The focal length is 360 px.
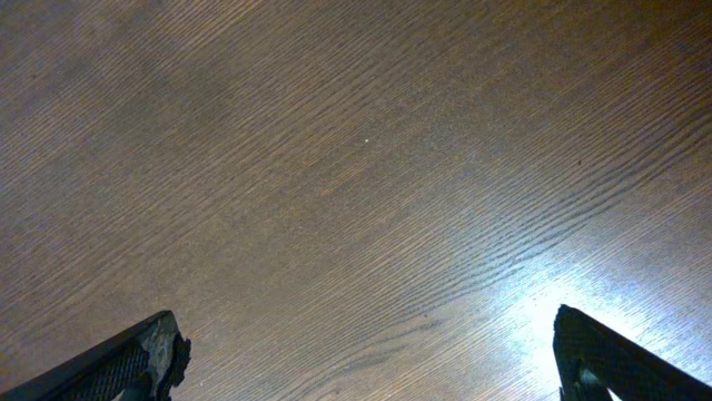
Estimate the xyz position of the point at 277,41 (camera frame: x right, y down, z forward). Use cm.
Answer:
(-5.5, -11.4, 26.2)

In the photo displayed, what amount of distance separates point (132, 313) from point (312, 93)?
8.62 inches

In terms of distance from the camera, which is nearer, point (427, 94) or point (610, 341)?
point (610, 341)

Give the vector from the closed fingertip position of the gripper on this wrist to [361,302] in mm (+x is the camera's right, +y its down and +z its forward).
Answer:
(7, 45, 184)

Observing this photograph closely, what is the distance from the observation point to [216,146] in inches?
10.56

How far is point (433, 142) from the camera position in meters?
0.27

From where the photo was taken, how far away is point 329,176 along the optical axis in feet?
0.89

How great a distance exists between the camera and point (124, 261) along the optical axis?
0.28m

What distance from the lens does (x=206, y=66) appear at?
0.863 ft

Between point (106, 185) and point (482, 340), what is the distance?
0.31 m

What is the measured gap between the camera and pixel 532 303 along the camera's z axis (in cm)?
27.9

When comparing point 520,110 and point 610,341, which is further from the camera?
point 520,110

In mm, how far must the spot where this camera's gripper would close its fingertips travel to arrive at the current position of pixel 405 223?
184

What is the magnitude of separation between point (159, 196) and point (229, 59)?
4.52 inches

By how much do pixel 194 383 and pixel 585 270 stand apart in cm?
31.9

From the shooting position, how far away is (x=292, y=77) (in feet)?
0.87

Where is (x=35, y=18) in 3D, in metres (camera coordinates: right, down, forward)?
(-0.230, -0.131, 0.260)

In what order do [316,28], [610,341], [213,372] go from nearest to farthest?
[610,341]
[316,28]
[213,372]

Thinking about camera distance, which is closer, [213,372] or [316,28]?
[316,28]

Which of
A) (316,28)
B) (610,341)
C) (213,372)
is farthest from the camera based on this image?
(213,372)

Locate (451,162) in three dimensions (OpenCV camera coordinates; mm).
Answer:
(73, -28, 270)

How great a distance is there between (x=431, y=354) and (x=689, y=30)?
12.08 inches

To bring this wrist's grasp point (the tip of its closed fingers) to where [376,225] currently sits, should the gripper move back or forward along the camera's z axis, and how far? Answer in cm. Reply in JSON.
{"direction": "forward", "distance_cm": 17.9}

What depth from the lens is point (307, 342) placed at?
281 millimetres

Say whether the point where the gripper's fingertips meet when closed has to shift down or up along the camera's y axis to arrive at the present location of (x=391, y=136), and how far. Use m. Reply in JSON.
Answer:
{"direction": "up", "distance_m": 0.081}

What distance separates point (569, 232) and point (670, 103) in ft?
0.40

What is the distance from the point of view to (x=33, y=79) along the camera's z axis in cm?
26.4
